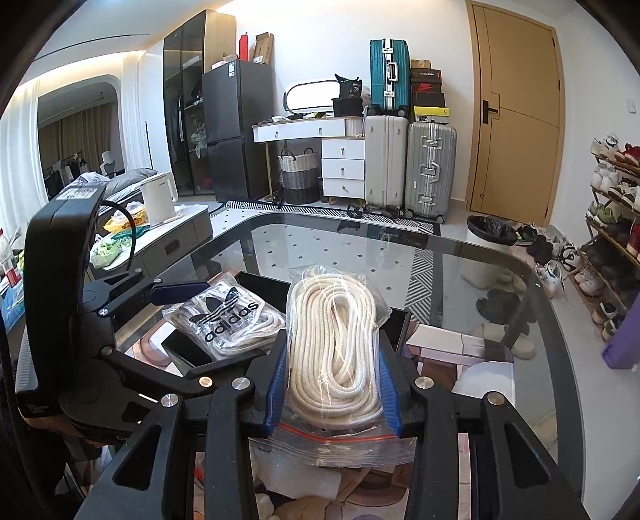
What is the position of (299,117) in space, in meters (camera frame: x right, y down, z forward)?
(-0.265, -1.304, 1.699)

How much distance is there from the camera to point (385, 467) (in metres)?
0.147

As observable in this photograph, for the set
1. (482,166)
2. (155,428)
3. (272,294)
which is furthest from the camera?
(482,166)

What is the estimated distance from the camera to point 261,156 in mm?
2071

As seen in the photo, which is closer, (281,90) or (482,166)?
(482,166)

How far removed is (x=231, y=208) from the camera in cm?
210.0

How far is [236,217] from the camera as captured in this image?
189.3 cm

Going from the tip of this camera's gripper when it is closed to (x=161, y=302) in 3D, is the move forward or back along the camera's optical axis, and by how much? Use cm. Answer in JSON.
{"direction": "forward", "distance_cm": 3.2}

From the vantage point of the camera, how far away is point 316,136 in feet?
5.486

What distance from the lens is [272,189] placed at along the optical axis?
7.360ft

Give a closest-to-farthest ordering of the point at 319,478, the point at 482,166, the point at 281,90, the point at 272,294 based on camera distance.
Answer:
the point at 319,478, the point at 272,294, the point at 482,166, the point at 281,90

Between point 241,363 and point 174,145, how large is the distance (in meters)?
3.144

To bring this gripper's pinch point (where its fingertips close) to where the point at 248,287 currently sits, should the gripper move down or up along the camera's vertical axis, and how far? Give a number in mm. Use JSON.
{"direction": "up", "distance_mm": 25}

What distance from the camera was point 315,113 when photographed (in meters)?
1.610

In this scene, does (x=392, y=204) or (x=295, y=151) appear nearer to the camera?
(x=392, y=204)

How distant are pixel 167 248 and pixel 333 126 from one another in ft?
4.690

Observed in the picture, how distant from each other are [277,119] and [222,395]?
2141 millimetres

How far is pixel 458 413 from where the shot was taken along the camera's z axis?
0.203ft

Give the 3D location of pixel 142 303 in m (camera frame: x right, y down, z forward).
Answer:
(-0.145, 0.021, 0.145)

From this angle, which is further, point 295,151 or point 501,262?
point 295,151

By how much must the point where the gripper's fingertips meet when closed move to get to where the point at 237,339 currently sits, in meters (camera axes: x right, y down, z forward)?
(-0.061, 0.003, 0.014)

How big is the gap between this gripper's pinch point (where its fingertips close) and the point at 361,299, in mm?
29

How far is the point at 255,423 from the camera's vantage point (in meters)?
0.060

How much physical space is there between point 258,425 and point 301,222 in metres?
0.540

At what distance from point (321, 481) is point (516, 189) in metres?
2.488

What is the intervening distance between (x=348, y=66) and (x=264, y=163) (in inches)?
48.44

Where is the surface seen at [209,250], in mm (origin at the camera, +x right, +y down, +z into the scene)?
(-260, -56, 472)
